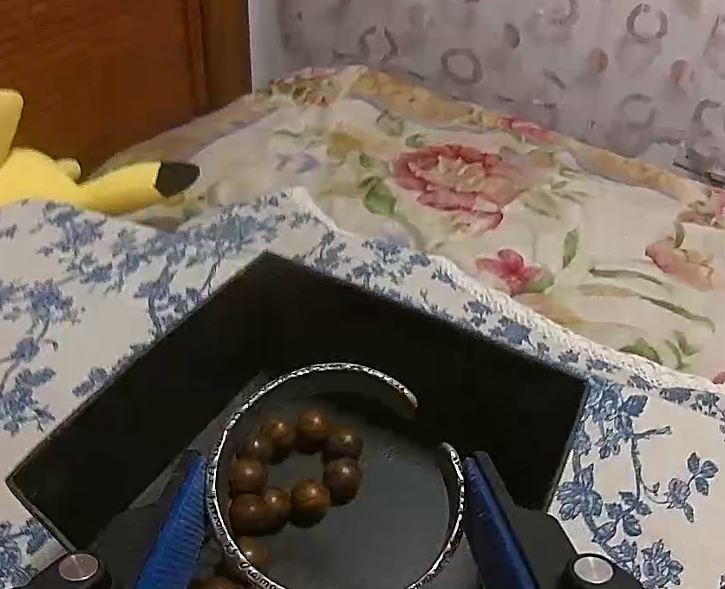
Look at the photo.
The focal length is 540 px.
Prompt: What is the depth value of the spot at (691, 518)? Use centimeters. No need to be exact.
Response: 17

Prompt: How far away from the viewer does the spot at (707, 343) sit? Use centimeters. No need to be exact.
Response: 66

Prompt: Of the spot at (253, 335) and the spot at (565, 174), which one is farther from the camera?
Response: spot at (565, 174)

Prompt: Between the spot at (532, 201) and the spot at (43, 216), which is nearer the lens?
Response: spot at (43, 216)

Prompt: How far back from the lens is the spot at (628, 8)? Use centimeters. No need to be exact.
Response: 146

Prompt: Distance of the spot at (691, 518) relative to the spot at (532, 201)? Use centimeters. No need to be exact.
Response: 83

